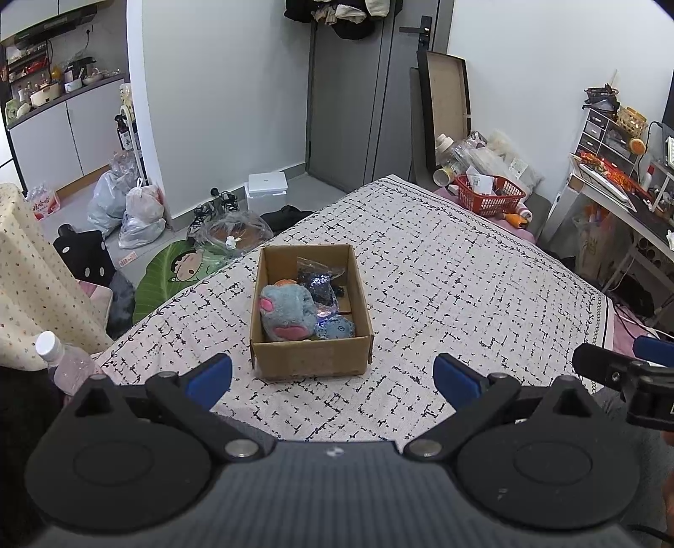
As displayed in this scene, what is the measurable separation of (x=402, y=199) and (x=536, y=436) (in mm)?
797

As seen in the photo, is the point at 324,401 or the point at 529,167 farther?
the point at 529,167

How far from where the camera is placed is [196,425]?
6.3 cm

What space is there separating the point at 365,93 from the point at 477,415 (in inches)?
62.25

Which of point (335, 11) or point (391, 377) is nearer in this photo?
point (391, 377)

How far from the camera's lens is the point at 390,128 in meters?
1.35

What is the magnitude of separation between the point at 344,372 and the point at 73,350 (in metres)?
0.36

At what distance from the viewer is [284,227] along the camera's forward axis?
1397mm

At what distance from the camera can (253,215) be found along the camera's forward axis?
1382mm

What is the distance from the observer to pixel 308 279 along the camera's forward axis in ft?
1.65

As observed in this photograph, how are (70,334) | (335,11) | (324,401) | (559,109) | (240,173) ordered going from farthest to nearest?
1. (240,173)
2. (335,11)
3. (559,109)
4. (70,334)
5. (324,401)

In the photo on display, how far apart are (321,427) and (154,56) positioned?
1369 mm

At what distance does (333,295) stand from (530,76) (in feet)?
3.58

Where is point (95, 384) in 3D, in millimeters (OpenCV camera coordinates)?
(-71, 30, 70)

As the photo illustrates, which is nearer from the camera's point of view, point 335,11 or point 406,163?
point 335,11

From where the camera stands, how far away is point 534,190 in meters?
1.02

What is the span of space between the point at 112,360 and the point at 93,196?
1313mm

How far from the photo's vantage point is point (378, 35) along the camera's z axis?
109.2 cm

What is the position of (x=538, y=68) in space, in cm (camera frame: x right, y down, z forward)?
(73.6, -76.5, 74.4)

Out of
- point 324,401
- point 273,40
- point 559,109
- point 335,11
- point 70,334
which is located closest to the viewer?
point 324,401

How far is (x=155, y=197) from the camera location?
1.26 m

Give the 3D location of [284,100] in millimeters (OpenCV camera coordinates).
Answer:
(-259, -966, 1462)

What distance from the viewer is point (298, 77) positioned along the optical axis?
4.678ft
